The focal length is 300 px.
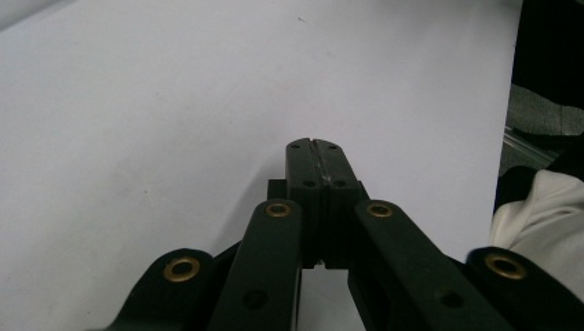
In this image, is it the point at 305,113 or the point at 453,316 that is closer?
the point at 453,316

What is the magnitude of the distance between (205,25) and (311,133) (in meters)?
0.077

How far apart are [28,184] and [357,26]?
6.57 inches

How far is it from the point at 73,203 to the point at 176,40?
3.29 inches

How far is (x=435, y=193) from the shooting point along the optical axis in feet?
0.413

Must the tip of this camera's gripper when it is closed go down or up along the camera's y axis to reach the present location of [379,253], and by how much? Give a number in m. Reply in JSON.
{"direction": "down", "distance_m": 0.022}

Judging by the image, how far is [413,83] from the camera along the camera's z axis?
15.7cm

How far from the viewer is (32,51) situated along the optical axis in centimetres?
11.9

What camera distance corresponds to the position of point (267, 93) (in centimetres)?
13.4

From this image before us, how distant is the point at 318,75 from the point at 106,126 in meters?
0.094

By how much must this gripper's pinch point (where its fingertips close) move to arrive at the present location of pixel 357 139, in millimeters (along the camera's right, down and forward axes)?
(24, -7, 23)

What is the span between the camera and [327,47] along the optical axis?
15.7 centimetres

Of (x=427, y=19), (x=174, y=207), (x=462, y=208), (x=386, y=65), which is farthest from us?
(x=427, y=19)

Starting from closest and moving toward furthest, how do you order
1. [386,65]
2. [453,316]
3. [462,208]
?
1. [453,316]
2. [462,208]
3. [386,65]

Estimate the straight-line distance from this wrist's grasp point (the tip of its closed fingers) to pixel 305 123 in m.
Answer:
0.026

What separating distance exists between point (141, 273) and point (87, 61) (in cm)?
9.1

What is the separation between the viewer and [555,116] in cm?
121.7

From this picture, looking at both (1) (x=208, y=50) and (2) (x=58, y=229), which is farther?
(1) (x=208, y=50)

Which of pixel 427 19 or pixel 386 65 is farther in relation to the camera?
pixel 427 19

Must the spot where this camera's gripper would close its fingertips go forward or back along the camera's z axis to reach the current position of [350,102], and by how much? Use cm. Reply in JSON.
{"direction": "forward", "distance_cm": 3.3}

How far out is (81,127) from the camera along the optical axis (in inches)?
4.25

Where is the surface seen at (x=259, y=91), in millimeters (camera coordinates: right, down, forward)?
(-14, -33, 133)

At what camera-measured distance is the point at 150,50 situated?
0.132m

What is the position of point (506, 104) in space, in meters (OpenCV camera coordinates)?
(0.119, -0.034, 0.165)

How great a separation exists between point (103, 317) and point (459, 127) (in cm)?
16.3

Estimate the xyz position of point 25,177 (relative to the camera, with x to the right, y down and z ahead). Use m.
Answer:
(-0.086, 0.004, 0.096)

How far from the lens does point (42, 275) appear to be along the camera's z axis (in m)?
0.084
